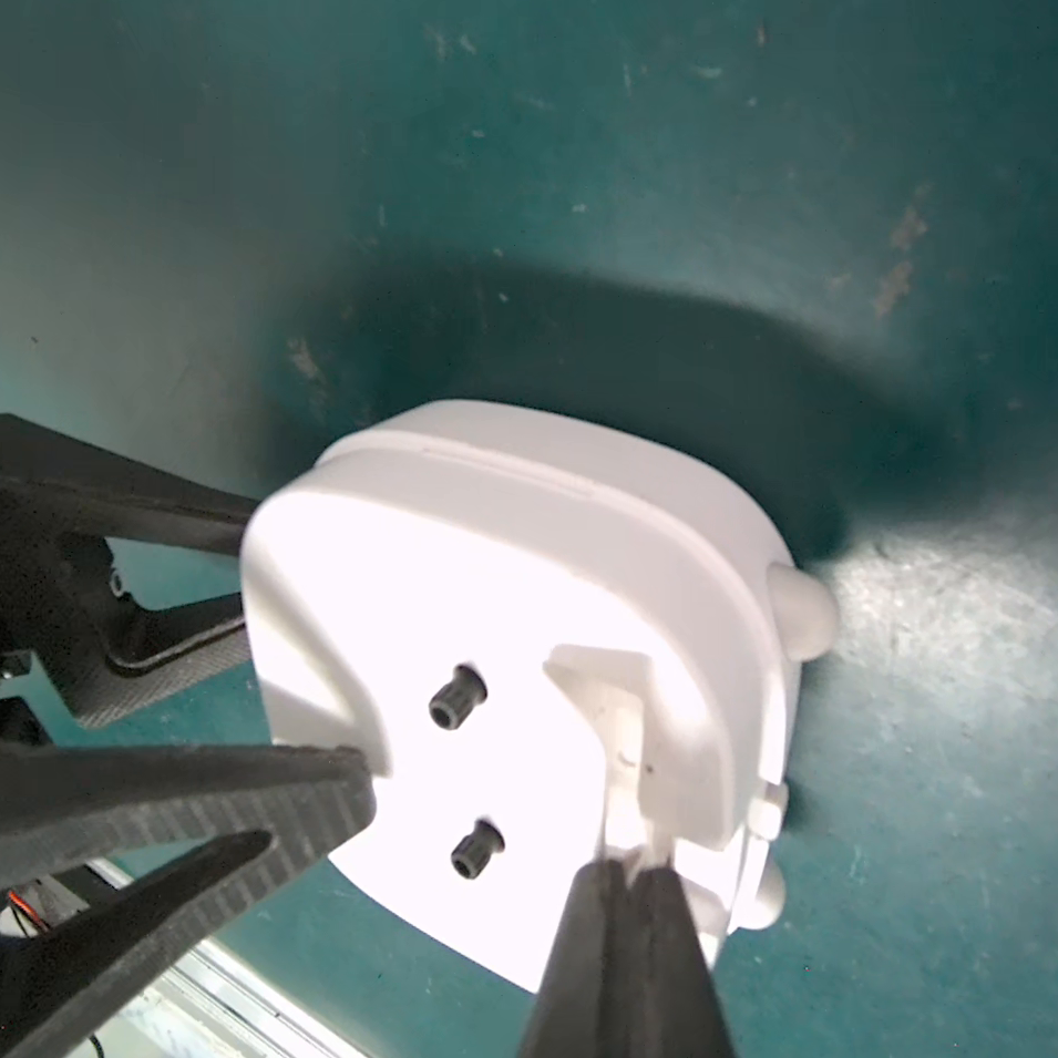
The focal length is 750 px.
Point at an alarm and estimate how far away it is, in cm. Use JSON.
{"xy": [514, 576], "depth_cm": 9.9}
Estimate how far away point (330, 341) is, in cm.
15.6
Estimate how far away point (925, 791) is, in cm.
13.2
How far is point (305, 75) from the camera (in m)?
0.135
